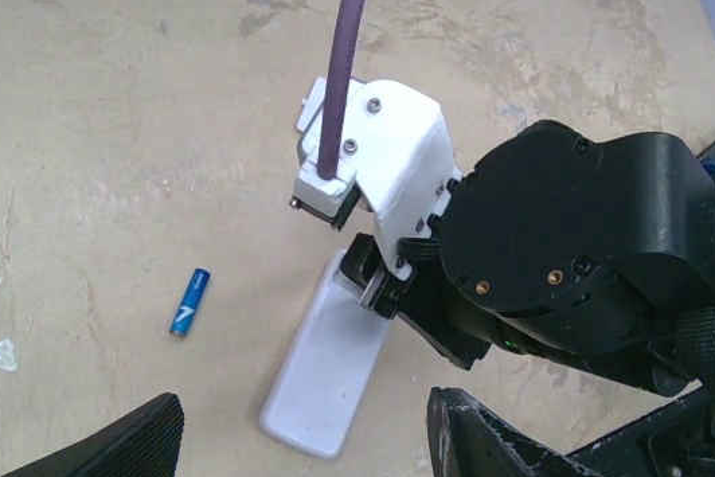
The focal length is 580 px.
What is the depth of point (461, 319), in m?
0.27
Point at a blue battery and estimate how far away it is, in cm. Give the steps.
Location: (186, 312)
Edge pixels: (176, 336), (203, 270)
Size in pixels = sqrt((203 - 176)^2 + (336 - 270)^2) = 71 px
True size: about 4.3 cm
Distance = focal length * true size / size in pixels = 580 * 4.3 / 71 = 35.1 cm
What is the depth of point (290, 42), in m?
0.42
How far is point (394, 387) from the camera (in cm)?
40.0
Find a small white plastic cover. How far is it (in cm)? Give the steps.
Location: (336, 345)
Edge pixels: (295, 339), (370, 371)
Size in pixels = sqrt((370 - 295)^2 + (371 - 339)^2) = 82 px
True size: about 5.3 cm
Distance = focal length * true size / size in pixels = 580 * 5.3 / 82 = 37.5 cm
